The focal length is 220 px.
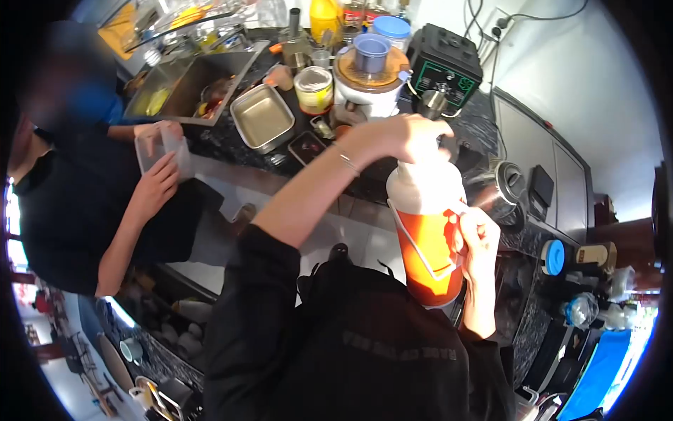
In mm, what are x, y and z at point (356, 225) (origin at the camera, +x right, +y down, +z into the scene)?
(131, 99, 1405)

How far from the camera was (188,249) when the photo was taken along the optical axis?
59.0 cm

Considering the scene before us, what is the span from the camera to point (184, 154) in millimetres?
482

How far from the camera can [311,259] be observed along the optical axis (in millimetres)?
1347

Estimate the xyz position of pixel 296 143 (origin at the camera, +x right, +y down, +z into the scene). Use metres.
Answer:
(-0.110, -0.186, 0.572)

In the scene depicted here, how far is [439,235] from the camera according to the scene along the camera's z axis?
1.021ft

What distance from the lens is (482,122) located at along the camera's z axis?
60.2cm

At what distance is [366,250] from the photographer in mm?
1399

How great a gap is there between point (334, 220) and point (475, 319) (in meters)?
1.196

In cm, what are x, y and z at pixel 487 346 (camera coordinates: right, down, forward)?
(25.4, 22.6, 24.2)

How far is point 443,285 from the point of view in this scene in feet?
1.260

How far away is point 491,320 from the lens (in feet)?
0.861

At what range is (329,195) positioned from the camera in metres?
0.241
